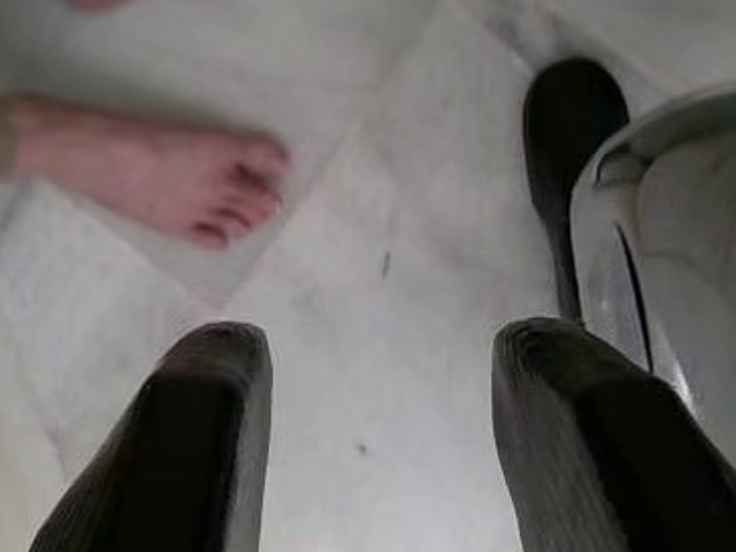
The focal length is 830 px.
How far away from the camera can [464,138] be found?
0.596 meters

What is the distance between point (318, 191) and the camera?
2.018 ft

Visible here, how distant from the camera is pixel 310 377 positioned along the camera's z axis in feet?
2.089

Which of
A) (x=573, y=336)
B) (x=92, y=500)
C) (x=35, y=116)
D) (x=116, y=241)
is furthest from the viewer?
(x=116, y=241)

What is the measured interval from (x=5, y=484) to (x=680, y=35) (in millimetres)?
644

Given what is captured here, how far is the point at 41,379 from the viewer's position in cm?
67.5

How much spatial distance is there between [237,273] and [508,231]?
0.682ft

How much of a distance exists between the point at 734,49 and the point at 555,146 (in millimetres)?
136

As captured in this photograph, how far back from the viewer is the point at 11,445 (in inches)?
27.18

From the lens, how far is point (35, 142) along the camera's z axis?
1.783 ft

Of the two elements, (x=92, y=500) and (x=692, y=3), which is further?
(x=692, y=3)

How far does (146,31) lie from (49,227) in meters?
0.176

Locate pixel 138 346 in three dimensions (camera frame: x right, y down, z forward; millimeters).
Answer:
(-187, 58, 657)

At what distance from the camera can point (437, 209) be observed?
605 mm

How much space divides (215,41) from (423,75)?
0.517 ft

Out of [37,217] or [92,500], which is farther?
[37,217]

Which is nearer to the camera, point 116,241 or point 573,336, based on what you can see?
point 573,336

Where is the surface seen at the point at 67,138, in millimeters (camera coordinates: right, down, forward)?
(-208, -95, 557)

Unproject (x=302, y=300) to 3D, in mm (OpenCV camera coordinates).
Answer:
(-51, 19, 629)

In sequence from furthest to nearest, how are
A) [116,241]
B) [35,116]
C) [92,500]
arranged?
[116,241], [35,116], [92,500]

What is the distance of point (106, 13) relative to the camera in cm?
61.7

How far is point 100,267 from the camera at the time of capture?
0.651 m

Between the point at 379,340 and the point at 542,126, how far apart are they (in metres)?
0.196
